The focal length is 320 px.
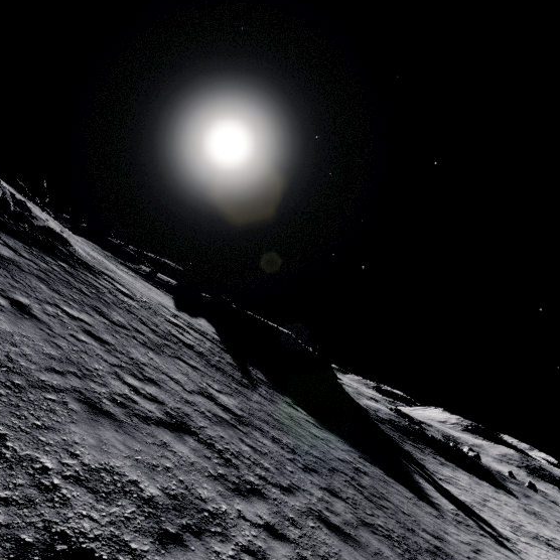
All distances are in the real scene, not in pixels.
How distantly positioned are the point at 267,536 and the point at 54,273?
13.0 m

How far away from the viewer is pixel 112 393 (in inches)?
276

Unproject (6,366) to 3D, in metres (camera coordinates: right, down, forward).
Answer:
(-4.87, 1.56, 5.69)

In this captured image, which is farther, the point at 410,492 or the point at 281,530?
the point at 410,492

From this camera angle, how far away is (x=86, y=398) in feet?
20.4

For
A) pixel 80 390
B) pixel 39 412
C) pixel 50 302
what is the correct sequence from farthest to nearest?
pixel 50 302 → pixel 80 390 → pixel 39 412

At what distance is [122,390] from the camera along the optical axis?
742 centimetres

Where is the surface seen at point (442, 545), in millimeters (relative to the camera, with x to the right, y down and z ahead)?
(5573, 9131, 10591)

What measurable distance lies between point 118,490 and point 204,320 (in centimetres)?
2506

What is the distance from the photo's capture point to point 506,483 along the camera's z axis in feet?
154

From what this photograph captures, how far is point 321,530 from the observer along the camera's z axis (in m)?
6.80

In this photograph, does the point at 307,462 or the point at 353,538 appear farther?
the point at 307,462

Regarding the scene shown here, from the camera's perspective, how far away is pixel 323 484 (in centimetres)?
939

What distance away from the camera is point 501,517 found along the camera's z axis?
2253 centimetres

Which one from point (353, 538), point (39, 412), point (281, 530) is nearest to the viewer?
point (39, 412)

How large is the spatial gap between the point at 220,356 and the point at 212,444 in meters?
11.0

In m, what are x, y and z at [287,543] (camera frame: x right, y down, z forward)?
(0.14, 4.82, 5.65)

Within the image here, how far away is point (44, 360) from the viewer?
6.65m

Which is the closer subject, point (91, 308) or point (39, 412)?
point (39, 412)

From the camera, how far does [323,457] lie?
39.3 ft

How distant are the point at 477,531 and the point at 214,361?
1548cm

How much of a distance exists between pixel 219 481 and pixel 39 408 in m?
3.47

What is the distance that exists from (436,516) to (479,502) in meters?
15.2
